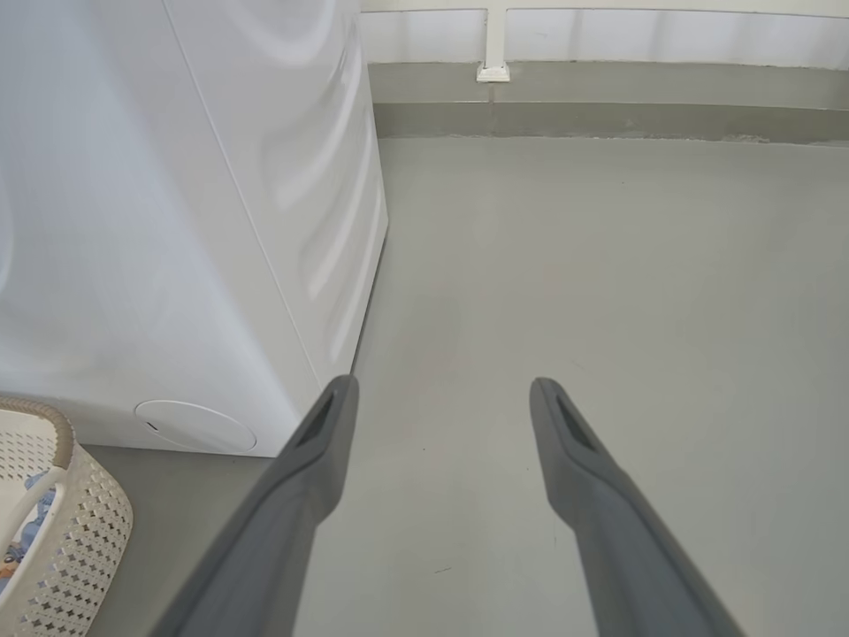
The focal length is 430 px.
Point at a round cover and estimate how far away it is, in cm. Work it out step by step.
Location: (194, 425)
Edge pixels: (136, 408), (253, 447)
Apparent size = √((253 − 136)² + (447 − 408)²) = 123 px
Real size ≈ 10.6 cm
Distance from the camera = focal length × real size / apparent size = 430 × 10.6 / 123 = 37.1 cm
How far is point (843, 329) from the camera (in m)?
0.505
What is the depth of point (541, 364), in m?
0.501
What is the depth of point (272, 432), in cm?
38.2
